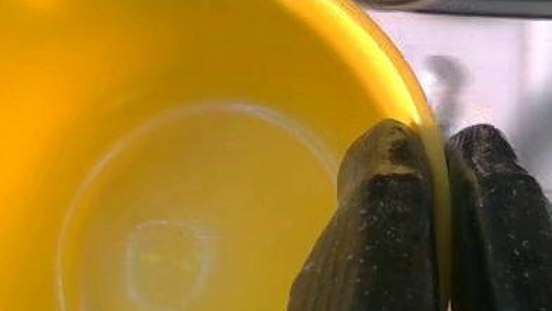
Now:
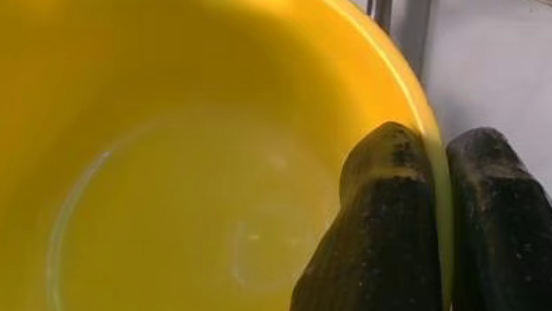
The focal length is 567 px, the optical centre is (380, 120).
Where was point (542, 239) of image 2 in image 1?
on the gripper
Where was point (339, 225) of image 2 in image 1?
on the gripper
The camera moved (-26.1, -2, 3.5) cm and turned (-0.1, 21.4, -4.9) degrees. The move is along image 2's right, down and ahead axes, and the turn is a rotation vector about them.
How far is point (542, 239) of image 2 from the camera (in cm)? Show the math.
Match in image 1: it moves with the camera, so can't triangulate
Depth by eye ≈ 6.5 cm
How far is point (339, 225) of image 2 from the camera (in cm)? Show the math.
Match in image 1: it moves with the camera, so can't triangulate
Depth by eye ≈ 7.1 cm
